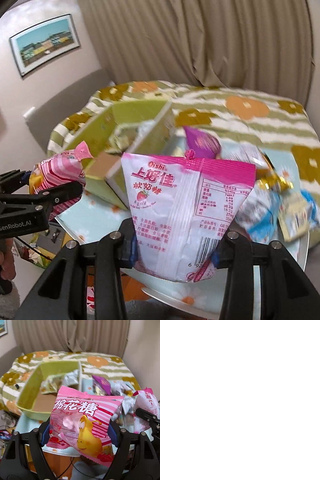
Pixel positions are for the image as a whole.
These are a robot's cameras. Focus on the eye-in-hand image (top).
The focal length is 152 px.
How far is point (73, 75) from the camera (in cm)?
103.9
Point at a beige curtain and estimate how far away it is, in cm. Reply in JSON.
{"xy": [196, 42], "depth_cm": 86.3}
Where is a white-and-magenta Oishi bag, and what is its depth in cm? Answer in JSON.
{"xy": [188, 208], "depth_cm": 8.0}
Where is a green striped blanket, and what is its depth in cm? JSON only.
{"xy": [246, 111], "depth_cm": 75.7}
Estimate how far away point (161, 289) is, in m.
0.196
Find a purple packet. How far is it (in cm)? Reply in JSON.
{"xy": [201, 142], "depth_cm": 30.9}
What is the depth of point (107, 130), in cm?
49.1
